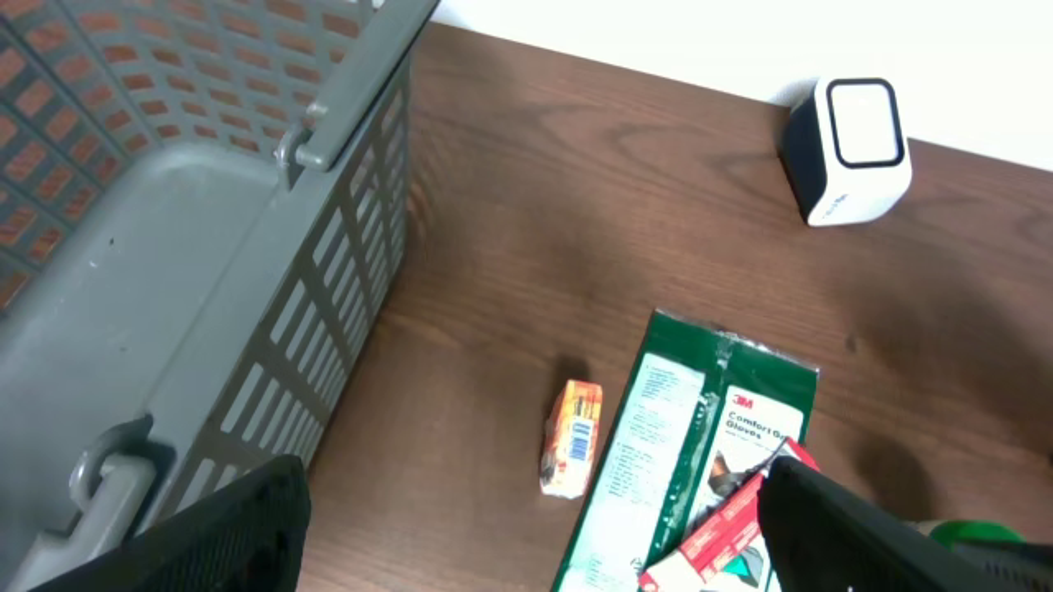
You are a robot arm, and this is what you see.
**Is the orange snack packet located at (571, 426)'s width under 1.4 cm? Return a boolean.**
False

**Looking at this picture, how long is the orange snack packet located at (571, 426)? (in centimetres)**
7.6 cm

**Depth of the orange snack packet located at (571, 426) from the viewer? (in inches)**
14.3 in

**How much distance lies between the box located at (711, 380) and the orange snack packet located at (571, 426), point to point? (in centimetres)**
13.2 cm

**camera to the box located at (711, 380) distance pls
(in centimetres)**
42.4 cm

